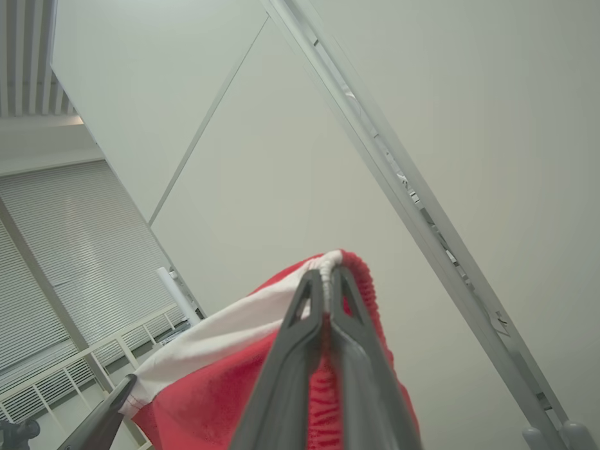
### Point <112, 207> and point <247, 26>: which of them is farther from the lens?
Point <112, 207>.

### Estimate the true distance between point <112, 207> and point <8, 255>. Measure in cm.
Approximately 58.1 cm.

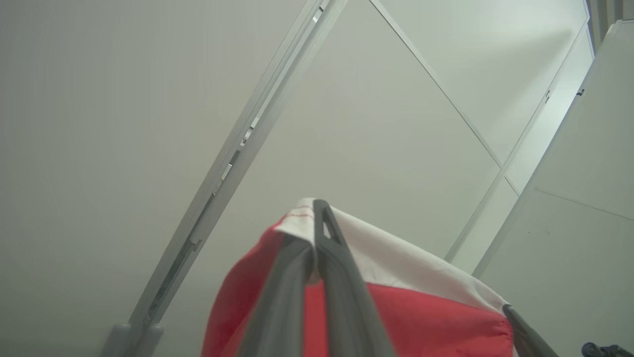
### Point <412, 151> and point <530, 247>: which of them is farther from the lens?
Point <530, 247>.

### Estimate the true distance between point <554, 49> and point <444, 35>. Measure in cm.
Approximately 71.8 cm.

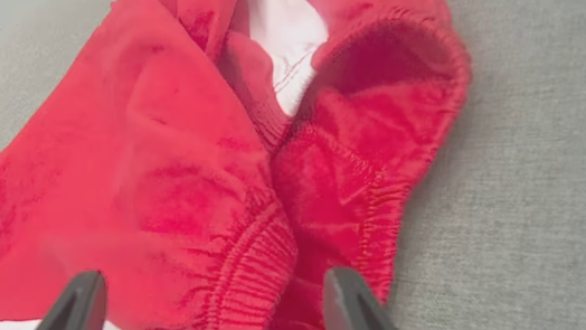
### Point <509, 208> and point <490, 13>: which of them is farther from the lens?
Point <490, 13>.

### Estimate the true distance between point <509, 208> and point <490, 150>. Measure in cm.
Approximately 2.1 cm.

